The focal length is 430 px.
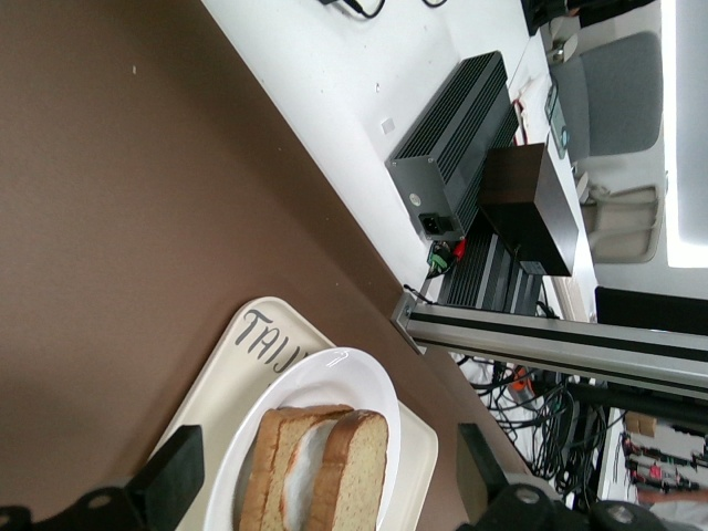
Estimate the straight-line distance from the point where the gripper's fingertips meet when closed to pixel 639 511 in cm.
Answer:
10.2

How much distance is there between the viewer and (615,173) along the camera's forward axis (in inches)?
80.91

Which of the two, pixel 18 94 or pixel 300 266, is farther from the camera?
pixel 300 266

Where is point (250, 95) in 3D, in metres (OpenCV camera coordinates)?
(-0.081, -0.132, 0.322)

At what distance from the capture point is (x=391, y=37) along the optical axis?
1.516ft

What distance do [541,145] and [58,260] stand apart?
0.483 metres

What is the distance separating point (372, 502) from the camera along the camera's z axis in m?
0.334

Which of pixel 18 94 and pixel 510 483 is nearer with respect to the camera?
pixel 510 483

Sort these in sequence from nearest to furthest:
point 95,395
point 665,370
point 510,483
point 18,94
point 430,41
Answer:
point 510,483
point 18,94
point 95,395
point 665,370
point 430,41

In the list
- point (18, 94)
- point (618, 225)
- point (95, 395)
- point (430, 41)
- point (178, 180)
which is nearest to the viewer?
point (18, 94)

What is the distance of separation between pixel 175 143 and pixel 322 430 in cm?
23.5

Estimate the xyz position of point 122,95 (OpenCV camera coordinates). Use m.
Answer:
(-0.139, -0.103, 0.251)

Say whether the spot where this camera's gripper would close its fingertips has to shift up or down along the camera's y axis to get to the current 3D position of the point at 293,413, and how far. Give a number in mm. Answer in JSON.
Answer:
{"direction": "down", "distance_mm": 46}

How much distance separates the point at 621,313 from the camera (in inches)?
33.68

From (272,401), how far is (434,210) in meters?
0.278

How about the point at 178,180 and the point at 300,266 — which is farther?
the point at 300,266

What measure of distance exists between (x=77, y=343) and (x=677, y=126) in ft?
7.429

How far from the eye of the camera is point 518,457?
34.03 inches

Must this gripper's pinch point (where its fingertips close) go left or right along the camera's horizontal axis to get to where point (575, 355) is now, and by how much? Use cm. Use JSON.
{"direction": "right", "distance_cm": 20.4}

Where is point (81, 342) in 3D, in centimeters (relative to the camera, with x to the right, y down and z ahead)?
(-15.6, 4.1, 24.0)

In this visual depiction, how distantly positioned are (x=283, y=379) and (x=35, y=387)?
152 millimetres

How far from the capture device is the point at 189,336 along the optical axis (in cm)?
29.2

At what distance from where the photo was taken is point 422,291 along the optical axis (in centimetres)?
54.0

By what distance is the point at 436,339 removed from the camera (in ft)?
1.547

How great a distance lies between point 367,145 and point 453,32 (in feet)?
0.840

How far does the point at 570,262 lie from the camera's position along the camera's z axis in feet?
2.032

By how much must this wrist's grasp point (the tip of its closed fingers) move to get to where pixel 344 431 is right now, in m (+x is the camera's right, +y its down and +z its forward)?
(0.001, 0.057, 0.151)
